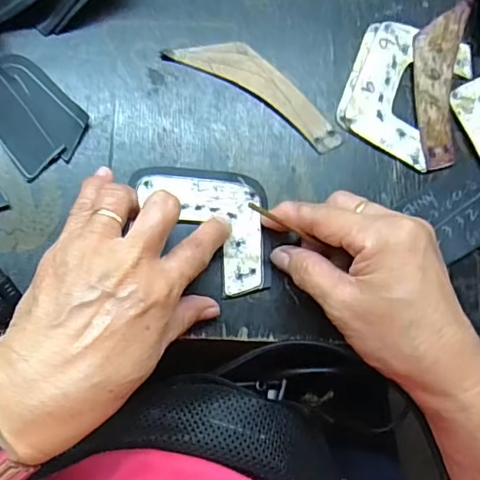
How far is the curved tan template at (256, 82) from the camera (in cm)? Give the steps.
Edge pixels: (177, 48), (337, 147)
True size: about 12.5 cm
Size in the image = sqrt((337 - 177)^2 + (147 - 48)^2) = 188 px
Focal length: about 520 px
Distance from the camera = focal length * true size / size in the image = 520 * 12.5 / 188 = 34.6 cm
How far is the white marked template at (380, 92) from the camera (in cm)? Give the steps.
Edge pixels: (468, 44), (410, 166)
True size: about 9.3 cm
Size in the image = sqrt((468 - 410)^2 + (166 - 44)^2) = 135 px
Distance from the camera = focal length * true size / size in the image = 520 * 9.3 / 135 = 35.8 cm
